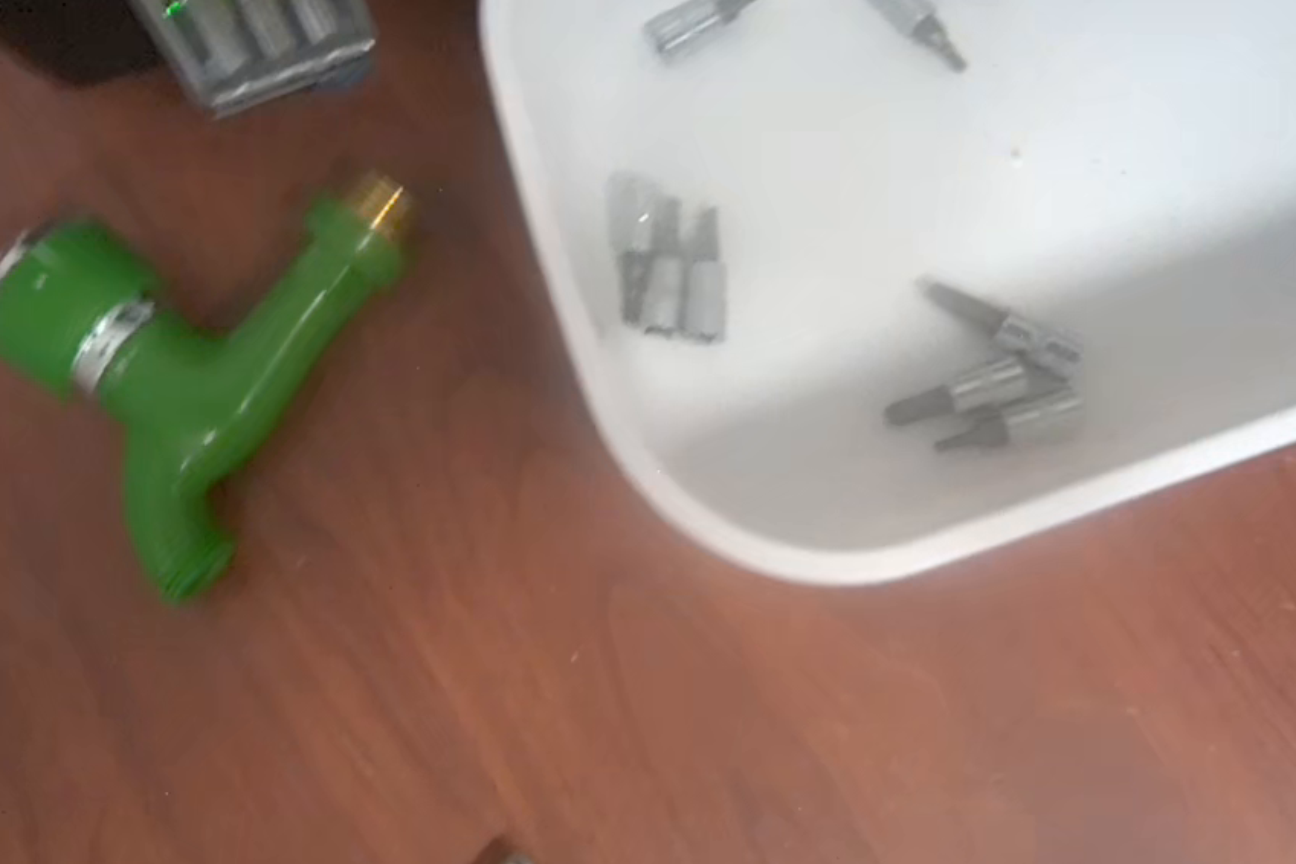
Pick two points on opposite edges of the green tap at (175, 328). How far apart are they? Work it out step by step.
Physical size ≈ 7.1 cm
Endpoints: (21, 237), (291, 396)
Size in the image = √((291 - 21)² + (396 - 237)²) = 313 px
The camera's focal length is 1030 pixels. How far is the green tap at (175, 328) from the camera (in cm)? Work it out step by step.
Distance from the camera = focal length · physical size / size in the image = 1030 · 7.1 / 313 = 23.4 cm
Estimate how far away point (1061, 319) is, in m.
0.258
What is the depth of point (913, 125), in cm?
27.2
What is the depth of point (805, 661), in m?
0.249
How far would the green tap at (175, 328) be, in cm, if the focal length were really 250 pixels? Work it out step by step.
Distance from the camera = focal length · physical size / size in the image = 250 · 7.1 / 313 = 5.7 cm
